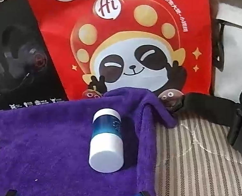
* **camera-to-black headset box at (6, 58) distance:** 29.9 centimeters
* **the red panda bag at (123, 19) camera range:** 23.8 centimeters
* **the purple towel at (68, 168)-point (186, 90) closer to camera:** the purple towel at (68, 168)
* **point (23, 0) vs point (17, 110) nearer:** point (23, 0)
